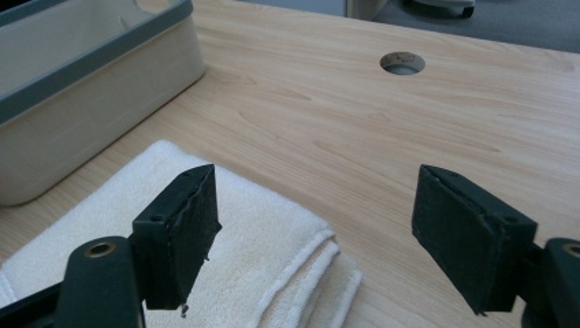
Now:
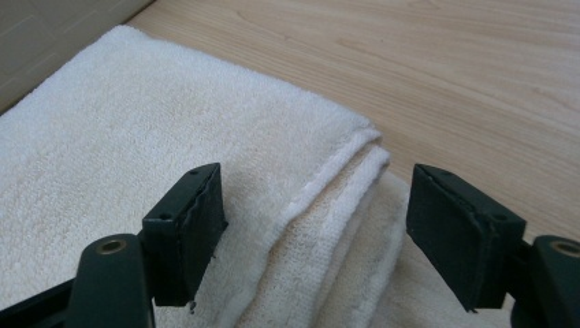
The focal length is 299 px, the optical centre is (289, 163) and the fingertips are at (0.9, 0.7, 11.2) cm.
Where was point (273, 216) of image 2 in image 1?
[265, 288]
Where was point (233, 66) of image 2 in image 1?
[241, 179]
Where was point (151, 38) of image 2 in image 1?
[184, 154]
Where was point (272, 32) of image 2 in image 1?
[266, 132]
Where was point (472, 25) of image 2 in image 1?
[413, 136]
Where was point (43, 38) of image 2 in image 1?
[91, 133]
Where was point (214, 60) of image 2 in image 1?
[228, 174]
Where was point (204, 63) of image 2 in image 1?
[222, 177]
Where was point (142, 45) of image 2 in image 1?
[179, 161]
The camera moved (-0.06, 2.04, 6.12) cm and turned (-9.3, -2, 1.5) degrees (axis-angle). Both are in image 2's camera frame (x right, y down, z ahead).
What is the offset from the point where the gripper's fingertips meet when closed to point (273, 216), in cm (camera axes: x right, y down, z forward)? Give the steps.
In image 1: (265, 288)
Lens distortion: small
With the camera's turn undone = (265, 288) rotated by (9.3, 2, -1.5) degrees = (279, 234)
Shift in y = 234 − 216 = 18 px
Pixels from centre = 234 − 163 = 71 px
Depth = (focal length × move down − pixels from centre × move ahead) / shift = (299 × 2.04 − 71 × 6.12) / 18 = (609.96 − 434.52) / 18 = 175.44 / 18 = 9.7 cm
Right of the camera = (x − centre x) × depth / focal length = (273 − 289) × 9.7 / 299 = -0.5 cm
Down from the camera = (y − centre y) × depth / focal length = (216 − 163) × 9.7 / 299 = 1.7 cm
Offset = (right, down, depth) − fingertips = (-0.5, 1.7, 9.7) − (0.9, 0.7, 11.2) = (-1.4, 1.0, -1.5) cm
Is that point where the fingertips would close? yes
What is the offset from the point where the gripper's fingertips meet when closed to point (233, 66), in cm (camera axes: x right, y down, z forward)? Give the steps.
In image 1: (241, 179)
Lens distortion: small
With the camera's turn undone = (241, 179) rotated by (9.3, 2, -1.5) degrees = (251, 131)
Shift in y = 131 − 66 = 65 px
Pixels from centre = 131 − 163 = -32 px
Depth = (focal length × move down − pixels from centre × move ahead) / shift = (299 × 2.04 − (-32) × 6.12) / 65 = (609.96 − (-195.84)) / 65 = 805.8 / 65 = 12.4 cm
Right of the camera = (x − centre x) × depth / focal length = (233 − 289) × 12.4 / 299 = -2.3 cm
Down from the camera = (y − centre y) × depth / focal length = (66 − 163) × 12.4 / 299 = -4.0 cm
Offset = (right, down, depth) − fingertips = (-2.3, -4.0, 12.4) − (0.9, 0.7, 11.2) = (-3.2, -4.7, 1.2) cm
Is that point where the fingertips would close? no
